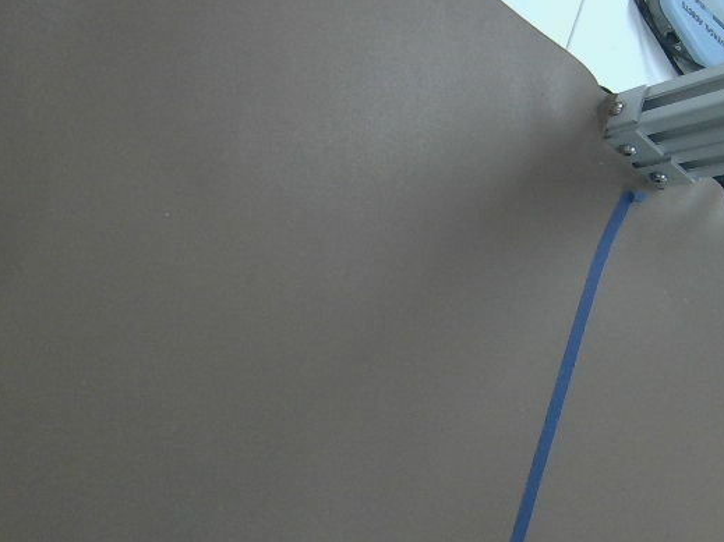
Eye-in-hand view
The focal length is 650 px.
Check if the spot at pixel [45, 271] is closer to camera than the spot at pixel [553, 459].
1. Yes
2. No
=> 1.
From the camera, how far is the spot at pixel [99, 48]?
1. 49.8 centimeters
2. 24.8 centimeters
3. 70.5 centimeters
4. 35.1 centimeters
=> 2.
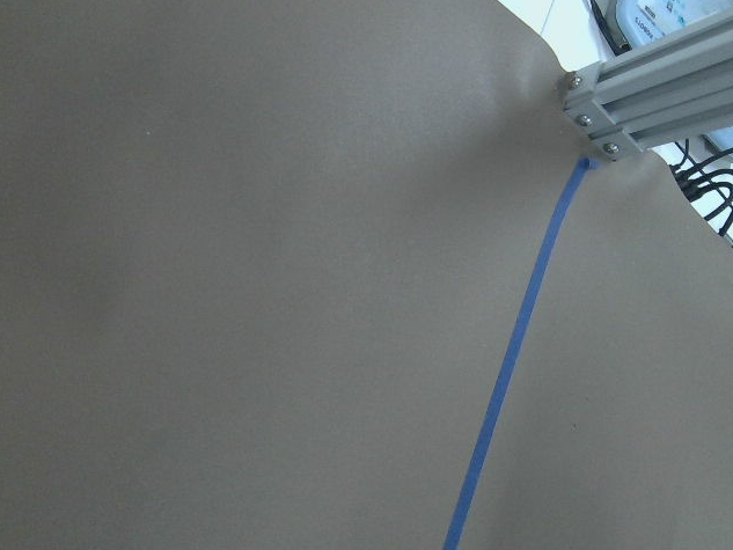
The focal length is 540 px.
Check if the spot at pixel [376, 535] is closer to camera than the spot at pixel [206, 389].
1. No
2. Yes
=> 1.
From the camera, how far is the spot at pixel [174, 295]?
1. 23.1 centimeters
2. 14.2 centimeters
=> 1.
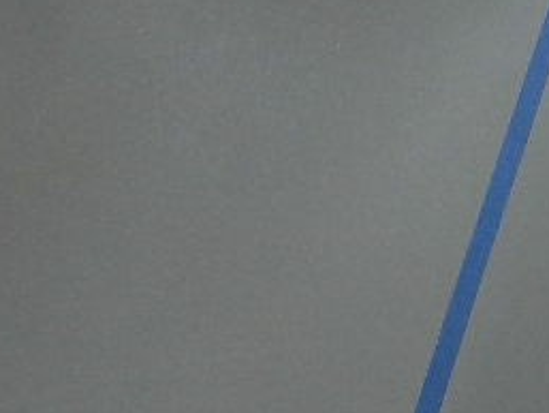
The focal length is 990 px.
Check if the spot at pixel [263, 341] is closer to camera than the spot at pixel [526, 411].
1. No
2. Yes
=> 2.
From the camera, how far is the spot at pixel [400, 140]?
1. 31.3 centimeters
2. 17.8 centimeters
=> 1.
